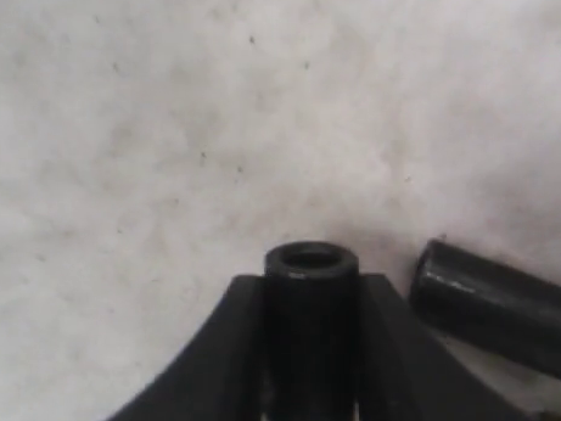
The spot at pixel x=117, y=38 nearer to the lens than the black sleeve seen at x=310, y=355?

nope

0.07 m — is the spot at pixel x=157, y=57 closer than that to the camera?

nope

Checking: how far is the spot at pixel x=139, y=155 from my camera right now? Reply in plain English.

The spot at pixel x=139, y=155 appears at a camera distance of 0.149 m.

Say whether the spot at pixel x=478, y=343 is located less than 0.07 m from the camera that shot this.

nope

